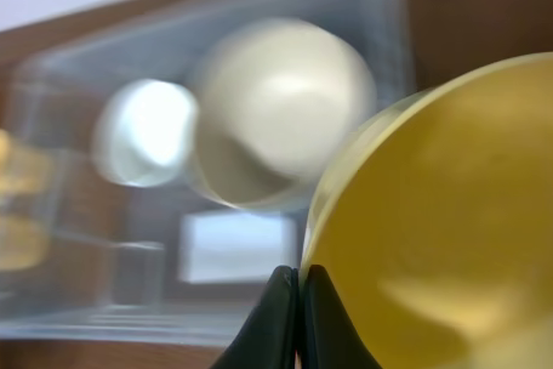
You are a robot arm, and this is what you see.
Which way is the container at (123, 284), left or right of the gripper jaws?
Left
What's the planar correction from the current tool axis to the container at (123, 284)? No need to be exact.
Left by 0.20m; down by 0.25m
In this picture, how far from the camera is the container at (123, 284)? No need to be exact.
0.45m
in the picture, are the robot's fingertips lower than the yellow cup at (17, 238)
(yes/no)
Yes
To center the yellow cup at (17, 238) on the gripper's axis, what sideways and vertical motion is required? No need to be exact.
Left by 0.27m; down by 0.16m
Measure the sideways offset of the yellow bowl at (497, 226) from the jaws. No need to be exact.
Right by 0.07m
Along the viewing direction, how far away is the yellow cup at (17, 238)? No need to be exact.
0.37m
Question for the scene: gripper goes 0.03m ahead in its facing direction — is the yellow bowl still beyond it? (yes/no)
Yes
